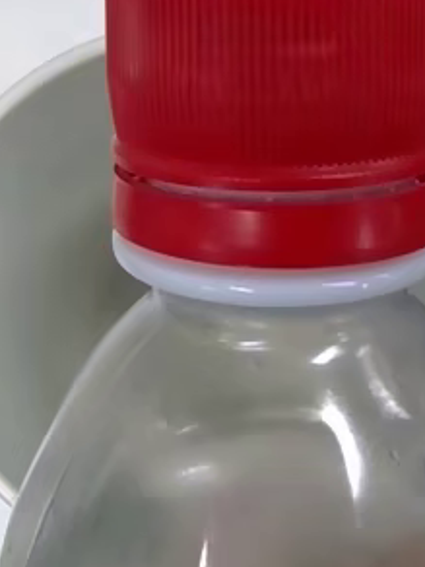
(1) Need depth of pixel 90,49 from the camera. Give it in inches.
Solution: It's roughly 12.0 in from the lens.
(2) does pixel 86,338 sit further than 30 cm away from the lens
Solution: Yes
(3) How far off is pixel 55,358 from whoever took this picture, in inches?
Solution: Roughly 16.1 in.
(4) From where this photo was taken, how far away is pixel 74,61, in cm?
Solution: Around 30.3 cm.
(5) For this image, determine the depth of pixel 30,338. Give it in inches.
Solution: The depth is 14.9 in.
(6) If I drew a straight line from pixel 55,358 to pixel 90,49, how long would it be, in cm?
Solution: approx 16.8 cm
